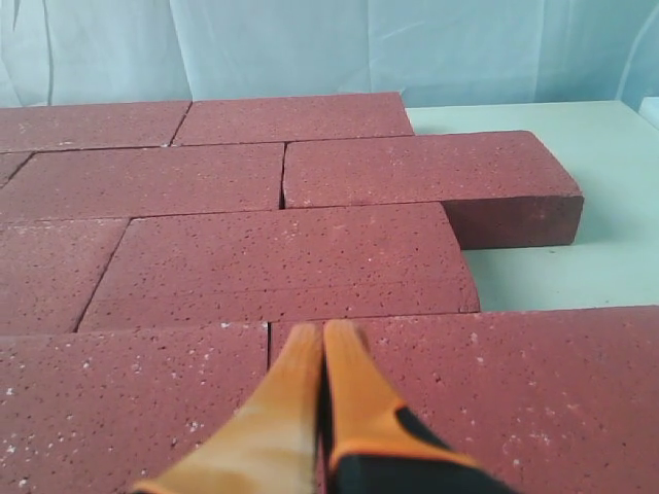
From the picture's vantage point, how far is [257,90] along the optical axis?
27.48 inches

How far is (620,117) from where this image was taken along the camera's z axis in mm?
623

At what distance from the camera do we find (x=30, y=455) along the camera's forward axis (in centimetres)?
23.2

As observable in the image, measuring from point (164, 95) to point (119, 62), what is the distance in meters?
0.07

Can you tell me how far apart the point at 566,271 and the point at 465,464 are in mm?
370

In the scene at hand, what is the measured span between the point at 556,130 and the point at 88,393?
1.824ft

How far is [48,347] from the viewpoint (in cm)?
28.3

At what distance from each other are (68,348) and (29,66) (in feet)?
1.83

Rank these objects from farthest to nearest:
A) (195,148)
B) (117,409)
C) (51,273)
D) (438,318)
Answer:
1. (195,148)
2. (51,273)
3. (438,318)
4. (117,409)

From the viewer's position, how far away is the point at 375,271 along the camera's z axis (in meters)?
0.33

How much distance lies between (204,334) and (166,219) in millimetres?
131

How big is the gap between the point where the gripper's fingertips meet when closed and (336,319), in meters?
0.17

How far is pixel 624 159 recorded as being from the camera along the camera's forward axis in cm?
53.9

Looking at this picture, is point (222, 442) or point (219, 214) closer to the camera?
point (222, 442)

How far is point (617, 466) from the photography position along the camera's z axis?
218 mm

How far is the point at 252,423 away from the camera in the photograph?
0.246ft

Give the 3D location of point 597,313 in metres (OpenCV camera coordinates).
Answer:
(0.152, 0.050, 0.290)

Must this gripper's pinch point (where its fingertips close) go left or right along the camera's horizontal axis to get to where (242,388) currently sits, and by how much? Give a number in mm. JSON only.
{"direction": "left", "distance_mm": 42}

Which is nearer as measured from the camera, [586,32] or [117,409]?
[117,409]

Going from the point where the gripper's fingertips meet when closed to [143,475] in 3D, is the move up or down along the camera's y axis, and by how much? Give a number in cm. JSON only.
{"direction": "down", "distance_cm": 7.7}

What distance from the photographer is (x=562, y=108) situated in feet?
2.14

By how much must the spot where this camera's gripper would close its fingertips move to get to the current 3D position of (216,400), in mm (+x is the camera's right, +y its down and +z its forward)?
(-54, 54, 131)

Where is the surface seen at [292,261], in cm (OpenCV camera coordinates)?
(-2.3, 2.4, 33.7)

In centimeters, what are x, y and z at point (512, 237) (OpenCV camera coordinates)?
(14.9, 0.9, 41.3)

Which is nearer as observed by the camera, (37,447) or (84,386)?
(37,447)

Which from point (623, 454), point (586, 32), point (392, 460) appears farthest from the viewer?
point (586, 32)

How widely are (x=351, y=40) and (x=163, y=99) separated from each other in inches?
10.70
